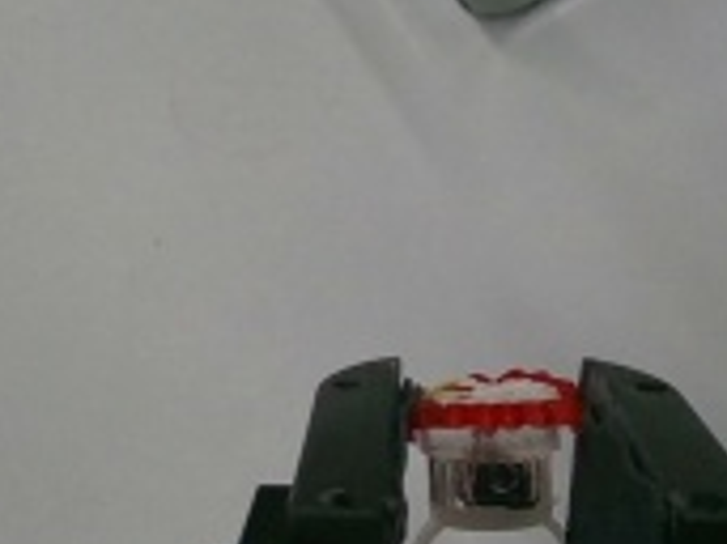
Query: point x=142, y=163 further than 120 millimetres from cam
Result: Yes.
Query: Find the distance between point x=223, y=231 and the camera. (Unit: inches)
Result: About 7.6 inches.
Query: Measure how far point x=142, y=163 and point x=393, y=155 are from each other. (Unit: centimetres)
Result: Around 5.5 centimetres.
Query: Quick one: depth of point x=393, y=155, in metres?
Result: I'd say 0.192 metres.
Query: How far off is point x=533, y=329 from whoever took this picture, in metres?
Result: Roughly 0.171 metres.
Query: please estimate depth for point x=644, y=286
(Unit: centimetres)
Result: Its depth is about 17.0 centimetres.
